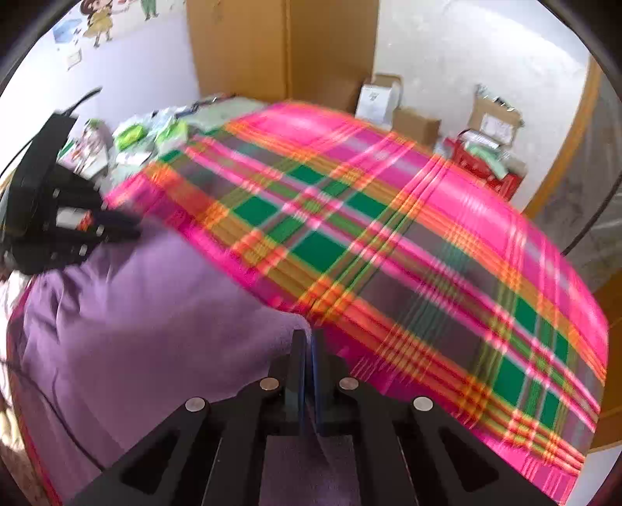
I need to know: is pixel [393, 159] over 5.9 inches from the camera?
Yes
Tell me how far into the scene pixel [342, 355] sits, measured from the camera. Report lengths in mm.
153 millimeters
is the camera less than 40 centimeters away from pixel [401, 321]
Yes
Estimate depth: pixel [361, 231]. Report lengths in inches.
8.2 inches
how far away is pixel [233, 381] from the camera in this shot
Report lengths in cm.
13.5 centimeters
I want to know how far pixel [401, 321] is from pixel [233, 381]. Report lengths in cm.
12.4 centimeters
